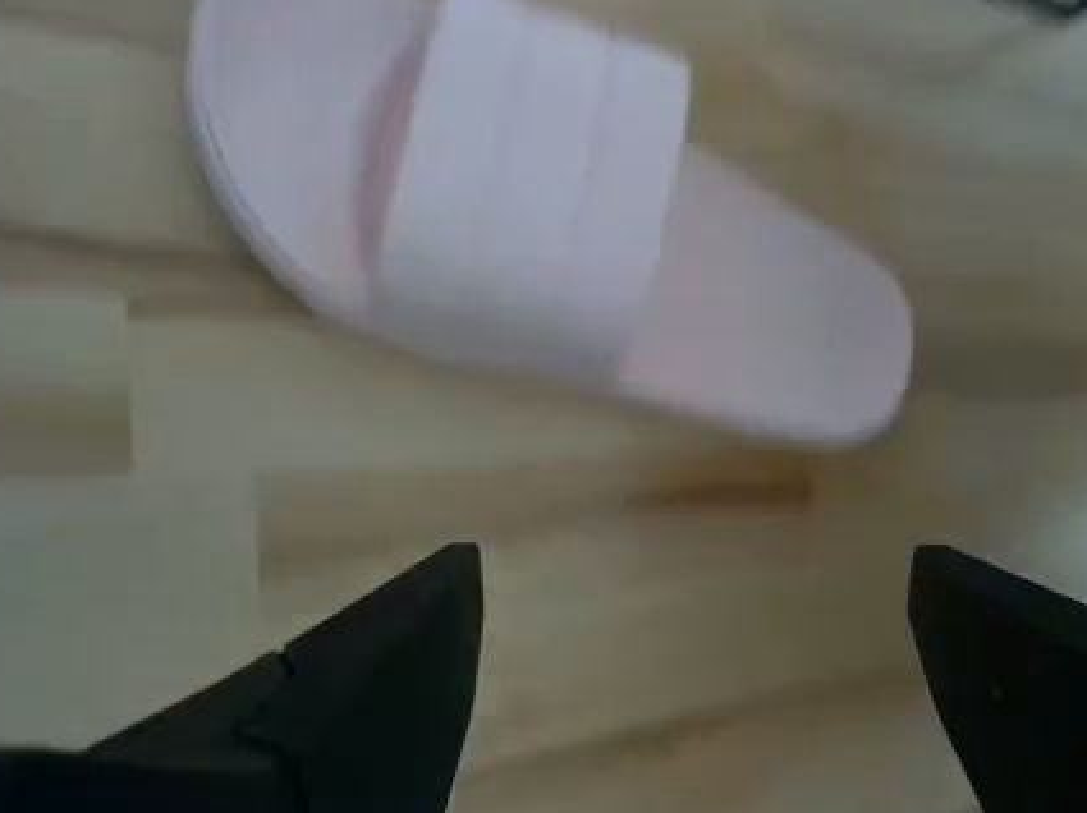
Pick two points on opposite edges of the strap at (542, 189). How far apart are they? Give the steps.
True span ≈ 6.8 cm
Edge pixels: (403, 156), (664, 218)
Span in the image = sqrt((664 - 403)^2 + (218 - 156)^2) = 268 px
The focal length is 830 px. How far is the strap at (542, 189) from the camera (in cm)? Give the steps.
Depth = focal length * true span / span in the image = 830 * 6.8 / 268 = 21.1 cm
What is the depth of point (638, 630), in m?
0.284
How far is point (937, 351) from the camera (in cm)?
36.5
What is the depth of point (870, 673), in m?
0.336
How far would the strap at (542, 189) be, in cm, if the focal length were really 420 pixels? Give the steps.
Depth = focal length * true span / span in the image = 420 * 6.8 / 268 = 10.7 cm
